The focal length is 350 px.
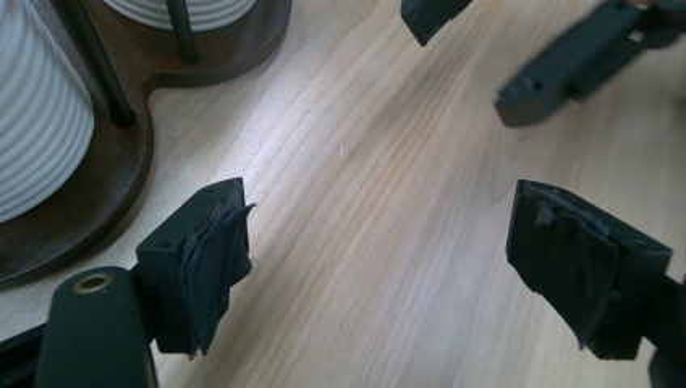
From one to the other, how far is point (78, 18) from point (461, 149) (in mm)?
165

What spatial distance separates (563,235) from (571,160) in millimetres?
160

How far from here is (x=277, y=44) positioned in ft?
0.566

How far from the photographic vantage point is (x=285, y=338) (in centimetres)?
13.3

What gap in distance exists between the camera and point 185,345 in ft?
0.223

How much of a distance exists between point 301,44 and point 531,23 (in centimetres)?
17.1

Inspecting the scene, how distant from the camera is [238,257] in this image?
3.56 inches

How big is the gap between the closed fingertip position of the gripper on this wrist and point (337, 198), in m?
0.048

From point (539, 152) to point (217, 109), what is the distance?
0.177 meters

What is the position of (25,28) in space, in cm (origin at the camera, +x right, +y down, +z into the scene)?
(-7.9, -4.1, 8.7)

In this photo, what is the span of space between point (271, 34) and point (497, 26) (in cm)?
15.6

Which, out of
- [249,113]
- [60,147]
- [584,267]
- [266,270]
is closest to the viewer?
[584,267]

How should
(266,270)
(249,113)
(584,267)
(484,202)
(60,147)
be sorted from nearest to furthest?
1. (584,267)
2. (60,147)
3. (266,270)
4. (249,113)
5. (484,202)

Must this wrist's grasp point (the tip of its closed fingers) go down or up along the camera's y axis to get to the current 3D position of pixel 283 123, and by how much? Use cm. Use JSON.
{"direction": "up", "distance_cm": 3.5}

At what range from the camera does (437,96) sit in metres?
0.195

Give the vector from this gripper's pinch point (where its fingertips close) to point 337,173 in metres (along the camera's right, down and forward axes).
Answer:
(-0.013, -0.011, 0.050)

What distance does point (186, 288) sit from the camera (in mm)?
65

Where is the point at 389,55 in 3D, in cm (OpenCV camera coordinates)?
(2.6, -7.7, 19.5)

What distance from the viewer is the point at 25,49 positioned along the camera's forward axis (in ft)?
0.286

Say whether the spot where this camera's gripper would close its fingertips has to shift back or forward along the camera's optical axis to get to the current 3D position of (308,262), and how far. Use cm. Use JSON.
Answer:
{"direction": "forward", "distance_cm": 3.3}

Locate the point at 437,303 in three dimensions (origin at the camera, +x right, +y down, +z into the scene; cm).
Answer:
(4.2, 4.8, 15.5)

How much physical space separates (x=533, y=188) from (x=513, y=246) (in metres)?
0.018

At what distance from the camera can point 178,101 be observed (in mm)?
152

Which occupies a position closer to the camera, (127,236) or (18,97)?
(18,97)

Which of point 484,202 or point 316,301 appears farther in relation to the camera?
point 484,202

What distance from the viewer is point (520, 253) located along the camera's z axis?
9.5cm

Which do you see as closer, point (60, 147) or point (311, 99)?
point (60, 147)
